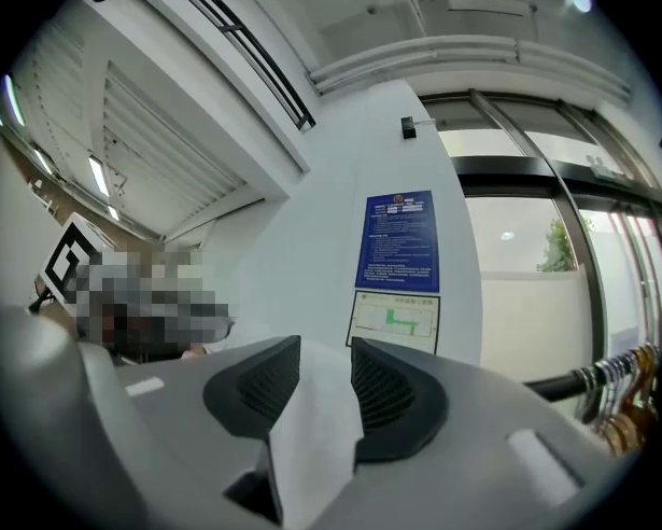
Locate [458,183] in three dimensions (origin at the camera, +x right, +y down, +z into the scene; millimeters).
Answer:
(557, -352, 557)

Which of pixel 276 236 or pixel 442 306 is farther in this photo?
pixel 276 236

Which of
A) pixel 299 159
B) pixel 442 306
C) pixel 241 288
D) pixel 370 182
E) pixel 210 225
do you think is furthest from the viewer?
pixel 210 225

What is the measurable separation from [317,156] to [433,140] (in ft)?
2.885

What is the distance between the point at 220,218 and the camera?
5.700ft

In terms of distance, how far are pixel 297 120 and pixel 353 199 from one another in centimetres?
155.1

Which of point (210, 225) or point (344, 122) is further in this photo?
point (210, 225)

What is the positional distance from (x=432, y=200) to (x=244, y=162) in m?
1.088

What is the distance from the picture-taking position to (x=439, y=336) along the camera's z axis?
41.9cm

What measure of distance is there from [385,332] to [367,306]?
108 millimetres

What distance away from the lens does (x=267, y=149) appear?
0.905 m

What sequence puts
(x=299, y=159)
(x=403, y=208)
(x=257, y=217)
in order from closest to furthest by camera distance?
1. (x=403, y=208)
2. (x=299, y=159)
3. (x=257, y=217)

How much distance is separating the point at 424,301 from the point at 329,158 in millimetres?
1131

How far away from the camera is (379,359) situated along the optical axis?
0.077m

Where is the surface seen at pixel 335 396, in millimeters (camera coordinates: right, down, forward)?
(15, 457, 478)

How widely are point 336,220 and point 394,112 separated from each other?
1.167m

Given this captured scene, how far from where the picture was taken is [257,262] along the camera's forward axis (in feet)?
3.199

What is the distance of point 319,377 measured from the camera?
0.532 metres

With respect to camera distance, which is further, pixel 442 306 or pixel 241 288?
pixel 241 288

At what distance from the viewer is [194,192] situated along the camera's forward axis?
5.314 ft

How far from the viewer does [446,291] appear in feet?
1.499

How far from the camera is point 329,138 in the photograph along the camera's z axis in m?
1.238

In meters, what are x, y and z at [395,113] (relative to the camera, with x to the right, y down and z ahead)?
(0.528, -1.227, 0.971)
